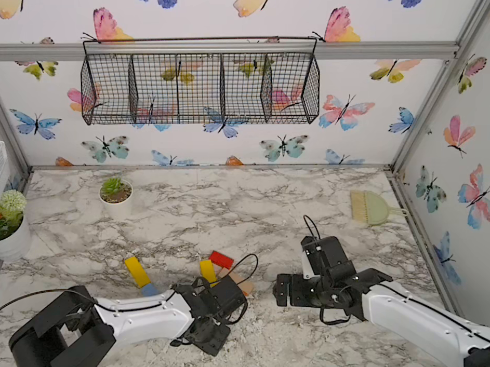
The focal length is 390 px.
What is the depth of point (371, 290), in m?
0.607
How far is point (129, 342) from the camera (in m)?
0.542
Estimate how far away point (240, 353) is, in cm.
87.2
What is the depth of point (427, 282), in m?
0.983
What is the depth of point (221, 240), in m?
1.063
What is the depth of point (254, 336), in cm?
89.7
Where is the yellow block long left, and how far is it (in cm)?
(142, 280), 98.3 cm
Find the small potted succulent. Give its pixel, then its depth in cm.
(116, 193), 105.8 cm
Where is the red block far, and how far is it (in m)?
(220, 259), 1.032 m
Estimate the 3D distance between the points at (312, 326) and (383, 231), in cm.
36.9
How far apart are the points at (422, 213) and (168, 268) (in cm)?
77.1
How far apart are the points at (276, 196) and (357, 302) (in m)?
0.570
